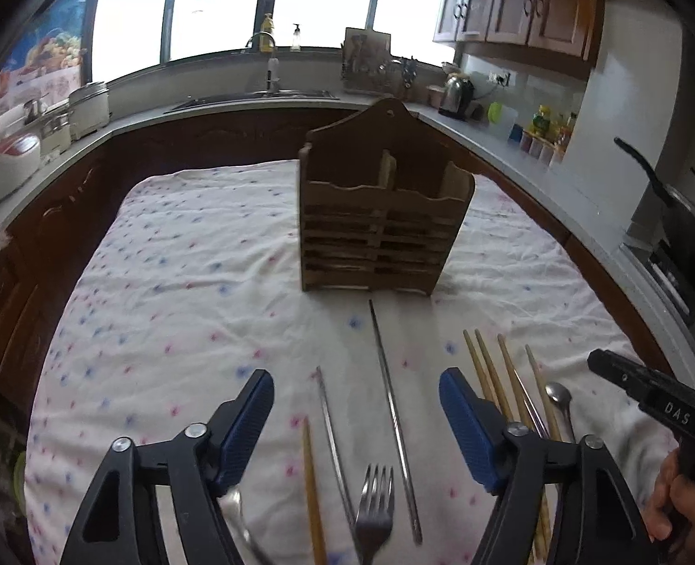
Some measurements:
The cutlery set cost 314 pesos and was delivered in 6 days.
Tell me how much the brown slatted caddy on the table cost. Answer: I can't tell what the caddy cost from a photo.
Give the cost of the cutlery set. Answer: 314 pesos
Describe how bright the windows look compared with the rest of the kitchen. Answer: The windows are overexposed and nearly white, much brighter than the rest of the kitchen.
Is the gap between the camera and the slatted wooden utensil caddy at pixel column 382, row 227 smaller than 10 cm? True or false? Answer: false
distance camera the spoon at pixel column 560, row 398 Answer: about 22 cm
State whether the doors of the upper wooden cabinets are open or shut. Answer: They are shut.
